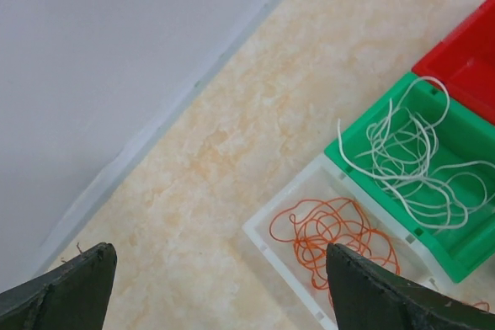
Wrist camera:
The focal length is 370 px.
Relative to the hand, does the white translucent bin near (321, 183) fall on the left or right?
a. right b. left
a
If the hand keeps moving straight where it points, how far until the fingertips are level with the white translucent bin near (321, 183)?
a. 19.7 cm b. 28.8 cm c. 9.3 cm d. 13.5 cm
a
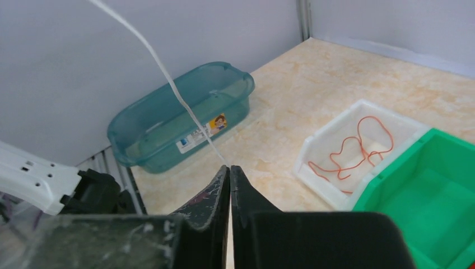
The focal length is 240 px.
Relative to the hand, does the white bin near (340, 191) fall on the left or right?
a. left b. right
b
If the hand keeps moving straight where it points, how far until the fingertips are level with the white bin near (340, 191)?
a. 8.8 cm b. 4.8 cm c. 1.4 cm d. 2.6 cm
a
